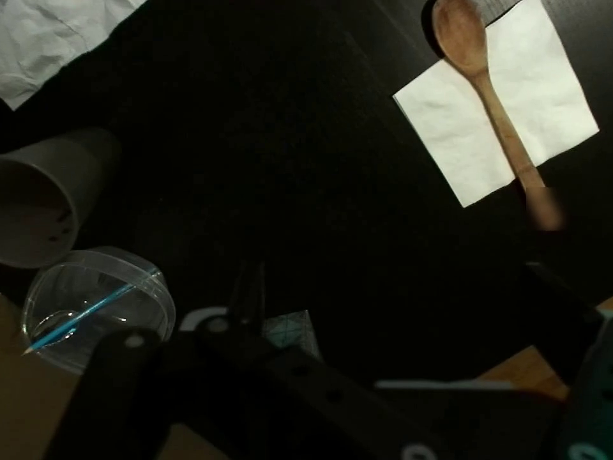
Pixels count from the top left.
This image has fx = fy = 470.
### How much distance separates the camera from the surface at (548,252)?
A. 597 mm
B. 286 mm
A.

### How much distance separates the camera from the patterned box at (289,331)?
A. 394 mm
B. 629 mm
B.

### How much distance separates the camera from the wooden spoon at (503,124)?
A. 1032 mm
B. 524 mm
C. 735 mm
B.

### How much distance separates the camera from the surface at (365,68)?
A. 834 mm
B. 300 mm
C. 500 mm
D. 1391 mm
C.

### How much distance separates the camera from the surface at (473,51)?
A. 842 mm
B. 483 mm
B.

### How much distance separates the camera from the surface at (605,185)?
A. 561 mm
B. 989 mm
A.

